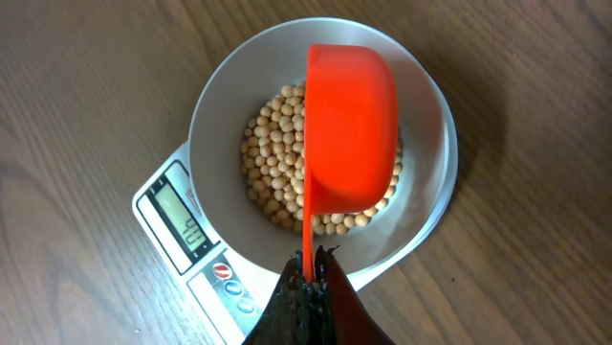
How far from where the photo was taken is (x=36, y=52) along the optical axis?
28.4cm

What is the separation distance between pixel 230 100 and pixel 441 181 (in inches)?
4.22

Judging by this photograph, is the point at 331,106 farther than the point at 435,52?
No

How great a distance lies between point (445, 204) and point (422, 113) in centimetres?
6.2

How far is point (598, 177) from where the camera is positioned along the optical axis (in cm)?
18.4

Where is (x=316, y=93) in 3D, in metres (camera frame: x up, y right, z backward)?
(0.023, 0.004, -0.095)

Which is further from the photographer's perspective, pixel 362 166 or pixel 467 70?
pixel 467 70

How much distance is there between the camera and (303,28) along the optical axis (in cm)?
14.3

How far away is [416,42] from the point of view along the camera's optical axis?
21.0 centimetres

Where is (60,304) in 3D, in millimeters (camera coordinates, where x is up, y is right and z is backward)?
(-117, -212, -269)

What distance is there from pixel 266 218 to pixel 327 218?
1.34 inches

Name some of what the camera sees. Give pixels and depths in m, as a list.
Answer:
- orange scoop [349,125]: 0.094 m
- bowl [215,105]: 0.155 m

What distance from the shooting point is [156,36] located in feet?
0.831

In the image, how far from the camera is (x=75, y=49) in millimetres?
274

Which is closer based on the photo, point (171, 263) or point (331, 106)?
point (331, 106)

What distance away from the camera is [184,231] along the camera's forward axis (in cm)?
22.4

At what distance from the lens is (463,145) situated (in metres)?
0.201

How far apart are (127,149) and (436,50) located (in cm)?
24.9
